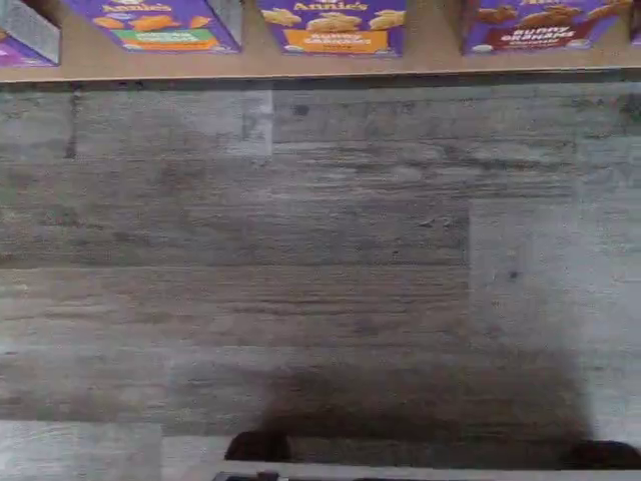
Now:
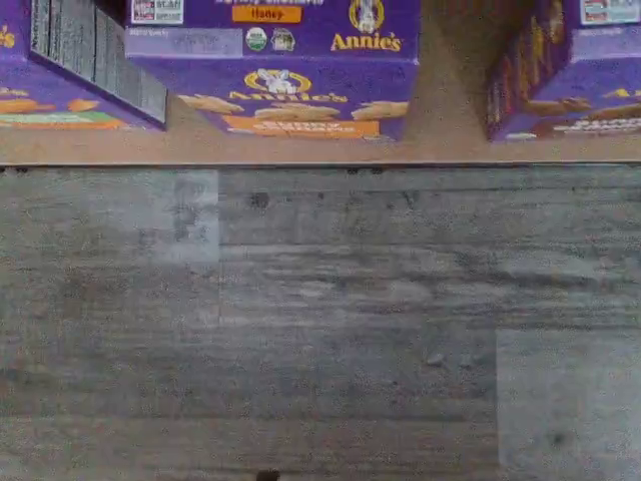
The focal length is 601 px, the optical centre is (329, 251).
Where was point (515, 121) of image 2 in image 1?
[474, 31]
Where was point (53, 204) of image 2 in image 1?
[154, 115]
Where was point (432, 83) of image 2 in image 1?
[423, 18]
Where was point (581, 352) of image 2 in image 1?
[530, 213]
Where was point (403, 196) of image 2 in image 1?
[403, 105]
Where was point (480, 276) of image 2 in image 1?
[458, 161]
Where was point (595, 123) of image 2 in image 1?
[527, 33]
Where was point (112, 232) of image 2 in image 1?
[196, 135]
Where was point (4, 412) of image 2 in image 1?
[117, 263]
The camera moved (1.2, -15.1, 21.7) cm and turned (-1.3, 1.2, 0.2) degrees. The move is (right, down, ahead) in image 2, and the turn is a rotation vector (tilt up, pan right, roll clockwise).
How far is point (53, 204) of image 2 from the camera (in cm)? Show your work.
In image 1: (154, 115)
Lens distortion: small
Corrected for the turn = (154, 115) rotated by (1.3, -1.2, -0.2) degrees = (139, 100)
Parallax in y = 100 - 204 = -104 px
Pixels from centre = 100 - 251 = -151 px
Depth = (focal length * move down - pixels from centre * move ahead) / parallax = (601 * (-15.1) - (-151) * 21.7) / (-104) = (-9075.1 - (-3276.7)) / (-104) = -5798.4 / (-104) = 55.8 cm
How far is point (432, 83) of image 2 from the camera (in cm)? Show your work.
In image 1: (423, 18)
Lens distortion: small
Corrected for the turn = (423, 18) rotated by (1.3, -1.2, -0.2) degrees = (410, 3)
Parallax in y = 3 - 83 = -80 px
Pixels from centre = 3 - 251 = -248 px
Depth = (focal length * move down - pixels from centre * move ahead) / parallax = (601 * (-15.1) - (-248) * 21.7) / (-80) = (-9075.1 - (-5381.6)) / (-80) = -3693.5 / (-80) = 46.2 cm
